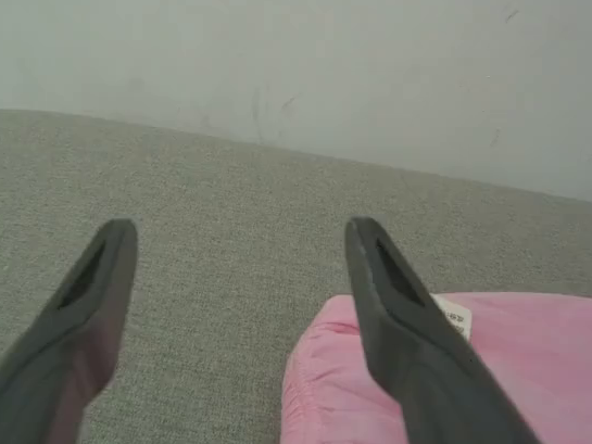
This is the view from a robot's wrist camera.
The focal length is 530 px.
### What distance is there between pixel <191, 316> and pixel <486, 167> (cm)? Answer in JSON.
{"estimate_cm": 44.8}

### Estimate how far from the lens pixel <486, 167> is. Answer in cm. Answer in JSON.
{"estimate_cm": 61.7}

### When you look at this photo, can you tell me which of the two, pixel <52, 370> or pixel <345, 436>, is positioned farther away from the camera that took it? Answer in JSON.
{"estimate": "pixel <345, 436>"}

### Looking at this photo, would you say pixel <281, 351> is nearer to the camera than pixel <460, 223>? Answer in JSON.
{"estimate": true}

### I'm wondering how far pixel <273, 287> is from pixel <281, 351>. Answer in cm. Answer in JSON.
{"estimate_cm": 4.4}

